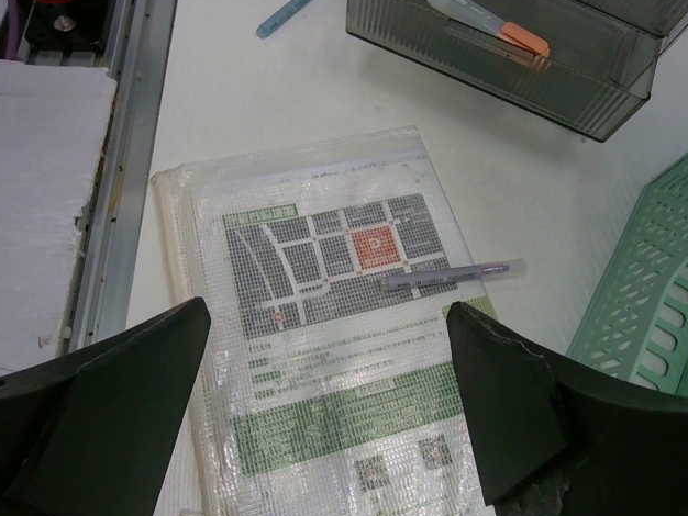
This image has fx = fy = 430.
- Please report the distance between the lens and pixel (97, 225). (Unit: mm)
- 348 mm
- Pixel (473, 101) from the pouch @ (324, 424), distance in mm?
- 335 mm
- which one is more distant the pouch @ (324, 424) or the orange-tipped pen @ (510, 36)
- The orange-tipped pen
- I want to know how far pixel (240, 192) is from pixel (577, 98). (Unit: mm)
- 277 mm
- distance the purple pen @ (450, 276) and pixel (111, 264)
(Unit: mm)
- 266 mm
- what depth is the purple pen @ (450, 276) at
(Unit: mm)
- 337 mm
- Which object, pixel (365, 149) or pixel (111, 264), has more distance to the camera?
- Pixel (365, 149)
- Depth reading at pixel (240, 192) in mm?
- 362 mm
